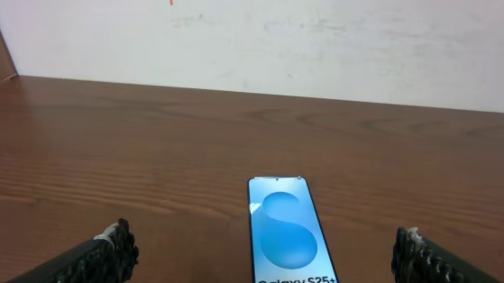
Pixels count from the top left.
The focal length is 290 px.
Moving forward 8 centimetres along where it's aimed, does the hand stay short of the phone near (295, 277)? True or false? true
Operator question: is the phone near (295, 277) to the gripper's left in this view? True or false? false
